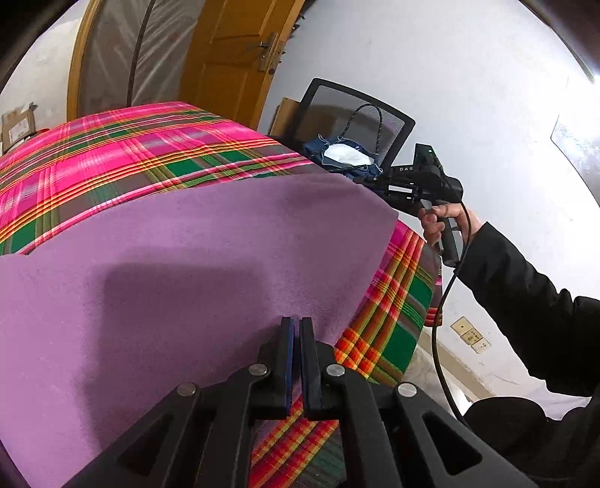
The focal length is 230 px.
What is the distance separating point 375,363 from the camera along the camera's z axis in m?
0.136

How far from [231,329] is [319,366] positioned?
5.5cm

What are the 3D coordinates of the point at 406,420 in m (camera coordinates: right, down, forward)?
(0.031, 0.045, 0.048)

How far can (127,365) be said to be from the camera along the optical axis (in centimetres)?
8.0

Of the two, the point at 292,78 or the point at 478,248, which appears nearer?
the point at 478,248

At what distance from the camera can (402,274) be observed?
8.45 inches

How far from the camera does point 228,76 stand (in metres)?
0.768

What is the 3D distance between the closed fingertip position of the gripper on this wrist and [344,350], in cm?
3.6

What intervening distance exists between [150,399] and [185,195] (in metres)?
0.148

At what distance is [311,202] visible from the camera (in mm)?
228

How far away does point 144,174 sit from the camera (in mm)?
195

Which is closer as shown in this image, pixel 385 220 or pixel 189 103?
pixel 385 220

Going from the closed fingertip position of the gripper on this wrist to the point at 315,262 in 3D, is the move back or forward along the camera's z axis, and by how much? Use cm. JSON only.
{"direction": "forward", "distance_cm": 4.2}

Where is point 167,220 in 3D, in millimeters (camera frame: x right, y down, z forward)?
(-94, -31, 145)

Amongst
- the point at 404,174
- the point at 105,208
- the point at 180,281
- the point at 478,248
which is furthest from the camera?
the point at 404,174

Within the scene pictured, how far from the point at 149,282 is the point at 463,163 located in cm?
96.7

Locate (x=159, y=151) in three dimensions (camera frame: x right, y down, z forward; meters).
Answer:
(-0.182, -0.148, 0.237)

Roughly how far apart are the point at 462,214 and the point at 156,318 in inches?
14.82

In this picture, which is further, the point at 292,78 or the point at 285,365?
the point at 292,78

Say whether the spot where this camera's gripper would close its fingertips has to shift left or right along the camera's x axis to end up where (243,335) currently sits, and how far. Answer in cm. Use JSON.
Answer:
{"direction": "left", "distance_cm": 2.8}

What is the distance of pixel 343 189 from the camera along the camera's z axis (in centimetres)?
27.7

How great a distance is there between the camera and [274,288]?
0.468 feet

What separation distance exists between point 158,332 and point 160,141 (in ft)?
0.976

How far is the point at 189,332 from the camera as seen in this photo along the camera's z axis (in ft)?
0.342

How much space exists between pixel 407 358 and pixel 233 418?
142mm

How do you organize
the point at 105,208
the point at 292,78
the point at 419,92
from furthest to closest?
1. the point at 292,78
2. the point at 419,92
3. the point at 105,208

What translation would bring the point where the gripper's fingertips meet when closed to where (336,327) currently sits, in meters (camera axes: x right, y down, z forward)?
(0.025, 0.006, 0.011)
